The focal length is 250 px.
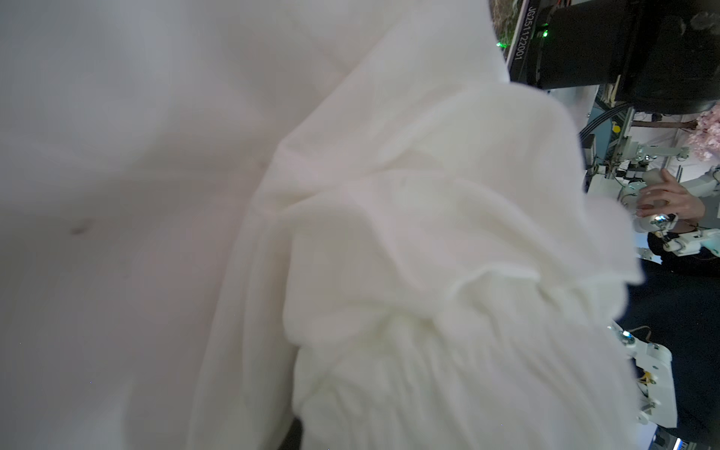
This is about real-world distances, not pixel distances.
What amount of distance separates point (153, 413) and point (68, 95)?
88mm

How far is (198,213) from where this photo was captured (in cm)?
7.3

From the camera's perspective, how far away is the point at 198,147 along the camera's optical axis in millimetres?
68

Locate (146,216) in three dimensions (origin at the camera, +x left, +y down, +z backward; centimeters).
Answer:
(5.4, -0.2, -6.6)

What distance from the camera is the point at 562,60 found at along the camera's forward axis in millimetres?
230

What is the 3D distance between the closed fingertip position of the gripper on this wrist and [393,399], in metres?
0.043

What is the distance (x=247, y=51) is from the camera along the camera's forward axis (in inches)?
2.75

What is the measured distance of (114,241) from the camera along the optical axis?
6.3 cm

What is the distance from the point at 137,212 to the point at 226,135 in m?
0.029

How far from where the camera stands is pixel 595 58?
216 mm

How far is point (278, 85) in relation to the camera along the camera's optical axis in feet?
0.242

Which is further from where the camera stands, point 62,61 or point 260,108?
point 260,108

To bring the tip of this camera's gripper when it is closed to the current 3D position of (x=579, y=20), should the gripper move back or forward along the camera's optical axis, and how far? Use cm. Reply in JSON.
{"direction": "forward", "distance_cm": 11.7}

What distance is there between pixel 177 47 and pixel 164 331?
74mm

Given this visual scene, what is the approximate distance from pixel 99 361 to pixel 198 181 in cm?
5.2

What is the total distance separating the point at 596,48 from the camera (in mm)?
212

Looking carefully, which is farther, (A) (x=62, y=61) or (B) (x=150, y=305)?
(B) (x=150, y=305)

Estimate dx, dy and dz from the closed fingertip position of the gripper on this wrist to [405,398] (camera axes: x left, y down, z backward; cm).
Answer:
(-1.1, -1.5, 4.0)

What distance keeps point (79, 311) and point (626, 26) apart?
1.162 ft

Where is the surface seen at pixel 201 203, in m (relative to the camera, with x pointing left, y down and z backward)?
(0.044, -0.005, -0.073)

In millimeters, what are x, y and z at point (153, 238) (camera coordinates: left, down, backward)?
(54, 4, -68)

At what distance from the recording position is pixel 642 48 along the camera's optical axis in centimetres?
19.8
